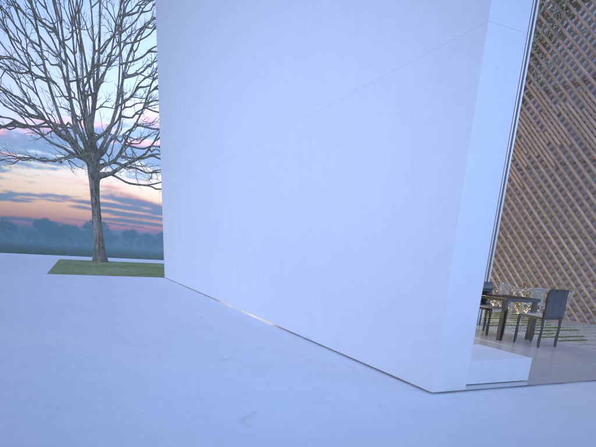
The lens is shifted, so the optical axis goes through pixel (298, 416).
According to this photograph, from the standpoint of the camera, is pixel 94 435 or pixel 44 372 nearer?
pixel 94 435

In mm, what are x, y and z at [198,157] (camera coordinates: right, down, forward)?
(-1178, -3071, 5687)

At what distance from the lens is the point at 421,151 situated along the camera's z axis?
2087 millimetres

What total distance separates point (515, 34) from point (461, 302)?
968mm

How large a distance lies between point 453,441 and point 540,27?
21.7 feet

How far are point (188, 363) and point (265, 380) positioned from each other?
0.49 m

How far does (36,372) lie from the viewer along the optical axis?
7.01ft

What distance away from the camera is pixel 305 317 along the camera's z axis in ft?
10.9

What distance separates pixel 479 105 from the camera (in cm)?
180

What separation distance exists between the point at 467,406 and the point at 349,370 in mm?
702

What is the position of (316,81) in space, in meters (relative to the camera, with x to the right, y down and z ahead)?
(0.11, -2.02, 2.89)

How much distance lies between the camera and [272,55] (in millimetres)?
3466

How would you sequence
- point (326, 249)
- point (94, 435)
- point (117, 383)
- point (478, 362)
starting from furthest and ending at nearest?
point (326, 249) → point (478, 362) → point (117, 383) → point (94, 435)

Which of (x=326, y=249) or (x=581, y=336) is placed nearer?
(x=326, y=249)

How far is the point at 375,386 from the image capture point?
2.24m

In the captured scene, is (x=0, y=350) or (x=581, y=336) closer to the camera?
(x=0, y=350)

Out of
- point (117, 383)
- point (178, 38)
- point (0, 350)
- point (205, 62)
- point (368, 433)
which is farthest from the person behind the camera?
point (178, 38)

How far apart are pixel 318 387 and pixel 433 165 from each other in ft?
3.47

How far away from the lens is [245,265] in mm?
4406

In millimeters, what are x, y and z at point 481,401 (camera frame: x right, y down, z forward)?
(797, -62, 2086)

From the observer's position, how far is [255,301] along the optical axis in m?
4.24

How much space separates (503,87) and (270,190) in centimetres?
220

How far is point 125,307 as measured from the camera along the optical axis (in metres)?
4.47
